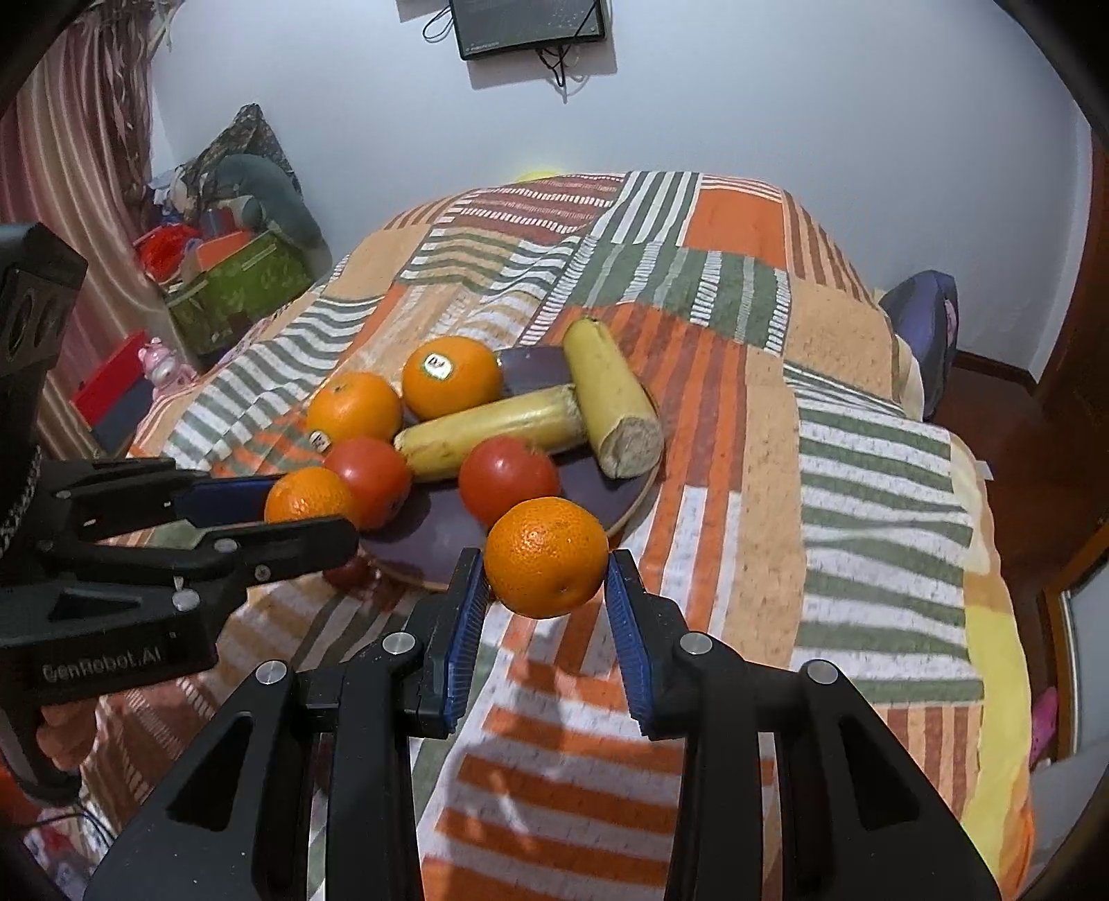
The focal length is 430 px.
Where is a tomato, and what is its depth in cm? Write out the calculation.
Position in the image: (502, 473)
Edges: (460, 496), (547, 455)
Size in the image = sqrt((547 - 460)**2 + (496 - 455)**2) = 96 px
Real size ~ 4.6 cm
Distance = focal length * real size / size in the image = 430 * 4.6 / 96 = 20.6 cm
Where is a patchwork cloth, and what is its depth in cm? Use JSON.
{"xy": [810, 520], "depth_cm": 18.8}
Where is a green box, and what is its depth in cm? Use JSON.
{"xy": [267, 273], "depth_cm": 121.4}
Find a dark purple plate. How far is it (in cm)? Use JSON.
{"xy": [417, 549], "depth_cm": 21.3}
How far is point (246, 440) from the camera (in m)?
0.31
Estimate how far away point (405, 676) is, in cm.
7.1
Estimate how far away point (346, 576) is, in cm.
20.7
